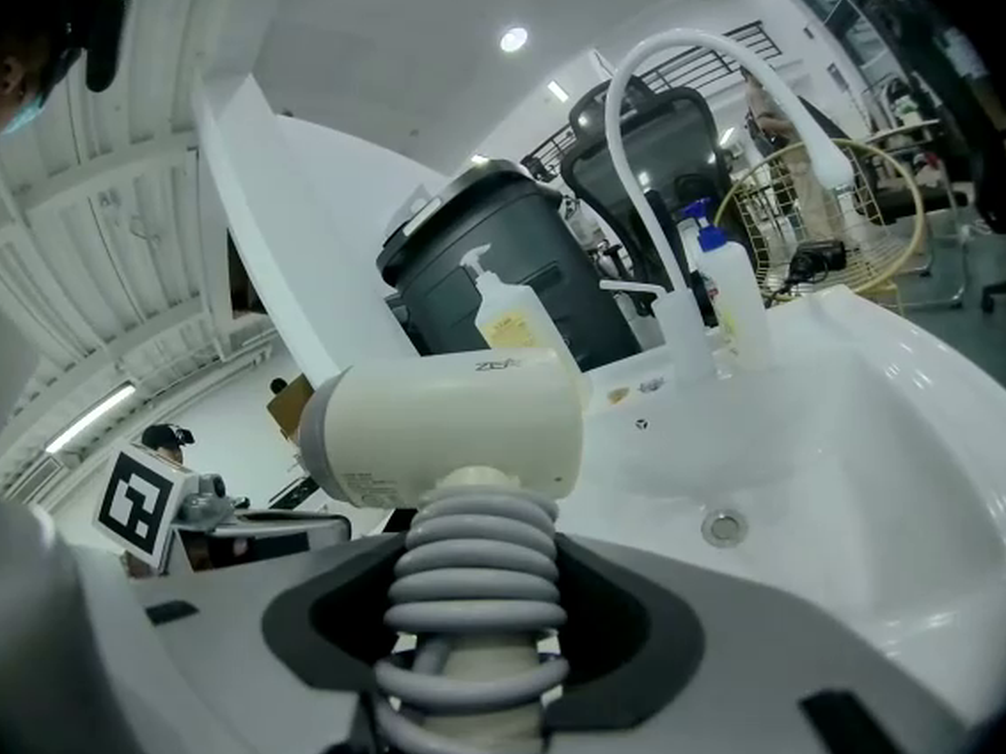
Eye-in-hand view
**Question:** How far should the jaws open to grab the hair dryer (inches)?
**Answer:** 2

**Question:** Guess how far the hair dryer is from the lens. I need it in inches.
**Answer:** 4

